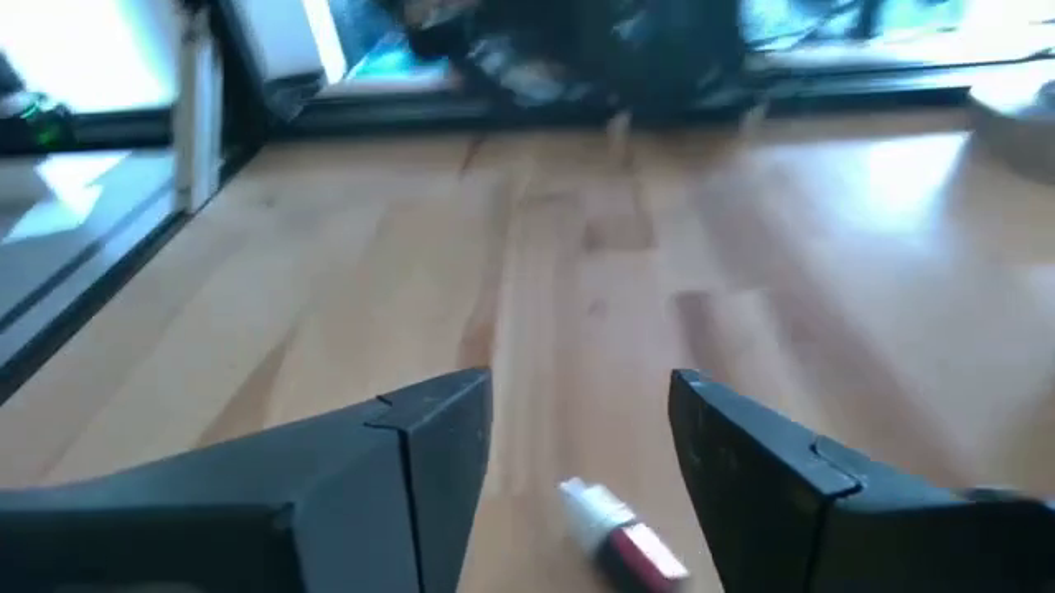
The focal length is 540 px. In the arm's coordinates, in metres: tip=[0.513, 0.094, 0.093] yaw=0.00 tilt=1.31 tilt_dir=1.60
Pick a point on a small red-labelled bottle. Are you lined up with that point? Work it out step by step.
Small red-labelled bottle: at (623, 536)
Spot straight below the gripper: below the picture
Gap right in the picture ~ 0.009 m
Gap up in the picture ~ 0.017 m
Picture right, in the arm's axes = (cos(yaw), sin(yaw)) = (cos(0.00), sin(0.00)) = (1.000, 0.000)
Picture up, in the arm's axes = (-sin(yaw), cos(yaw)) = (0.000, 1.000)
Move = gap right * picture right + gap up * picture up = 0.009 * (1.000, 0.000) + 0.017 * (0.000, 1.000) = (0.009, 0.017) m
New position = tip + move = (0.513, 0.094) + (0.009, 0.017) = (0.522, 0.111) m
Distance to move = sqrt(0.009**2 + 0.017**2) = 0.019 m
Lined up (within 0.02 m)? 0.019 < 0.02, so yes
